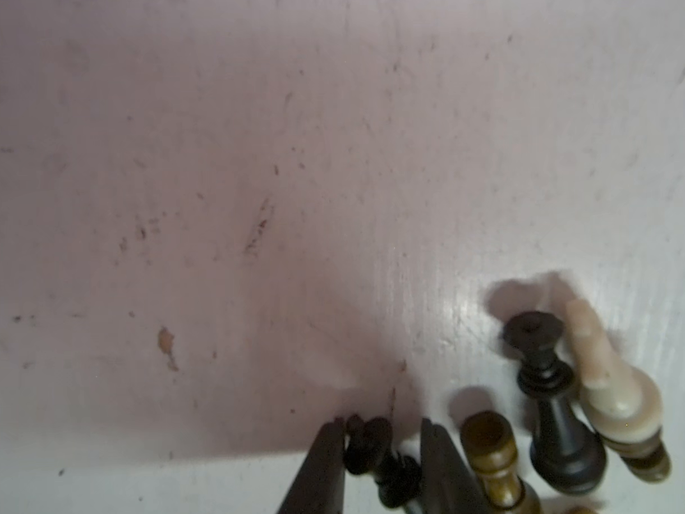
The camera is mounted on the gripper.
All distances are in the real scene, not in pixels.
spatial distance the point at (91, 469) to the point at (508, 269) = 0.11 meters.
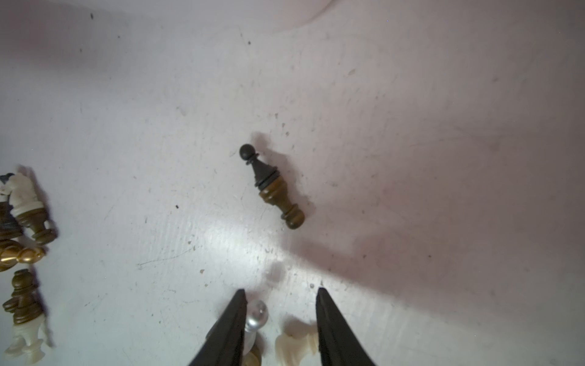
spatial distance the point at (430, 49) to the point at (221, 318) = 0.14 meters.
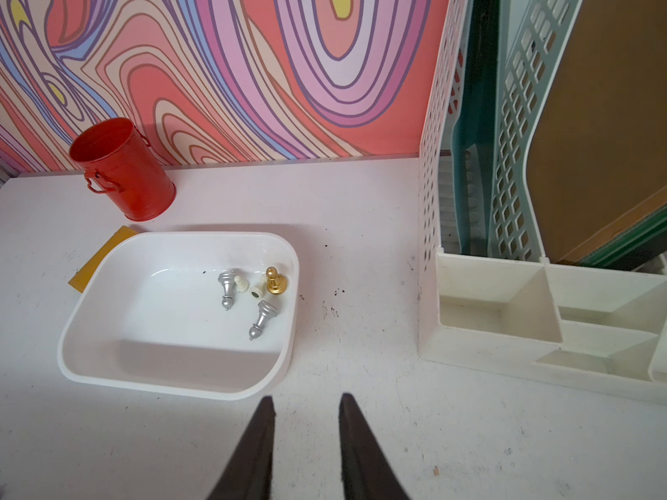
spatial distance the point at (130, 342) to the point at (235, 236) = 0.18 meters.
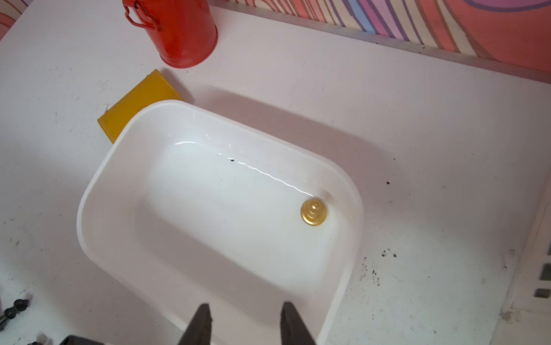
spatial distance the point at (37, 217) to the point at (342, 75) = 0.43 meters.
